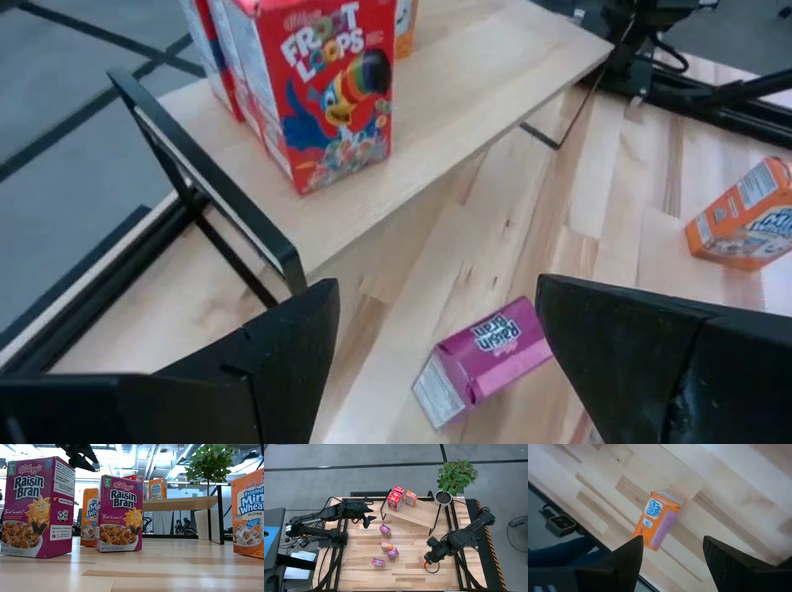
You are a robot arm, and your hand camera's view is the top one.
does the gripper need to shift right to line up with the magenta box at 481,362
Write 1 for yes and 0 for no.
1
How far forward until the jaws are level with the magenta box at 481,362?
~4.0 inches
